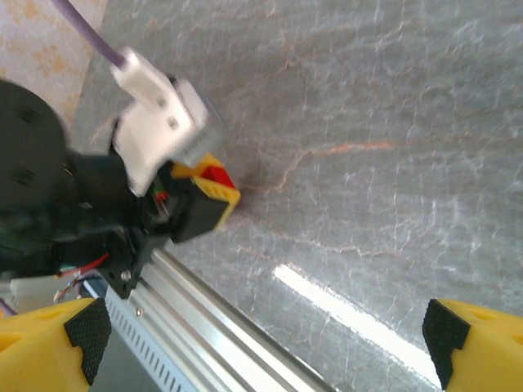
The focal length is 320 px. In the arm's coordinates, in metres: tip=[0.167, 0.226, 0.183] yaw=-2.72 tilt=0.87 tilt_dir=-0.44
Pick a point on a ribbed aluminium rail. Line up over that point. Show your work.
Ribbed aluminium rail: at (238, 319)
Where the gripper would land: (409, 273)
Gap right in the picture ≈ -0.162 m
Gap up in the picture ≈ -0.052 m
Picture right, in the arm's axes = (cos(yaw), sin(yaw)) = (cos(-2.72), sin(-2.72)) = (-0.912, -0.409)
Picture up, in the arm's axes = (-sin(yaw), cos(yaw)) = (0.409, -0.912)
Move = gap right × picture right + gap up × picture up = -0.162 × (-0.912, -0.409) + (-0.052) × (0.409, -0.912) = (0.126, 0.114) m
Goal = tip + move = (0.167, 0.226) + (0.126, 0.114) = (0.293, 0.340) m
Length of the move = √(0.126² + 0.114²) = 0.170 m
Lined up already (within 0.02 m)? 0.170 ≥ 0.02, so no
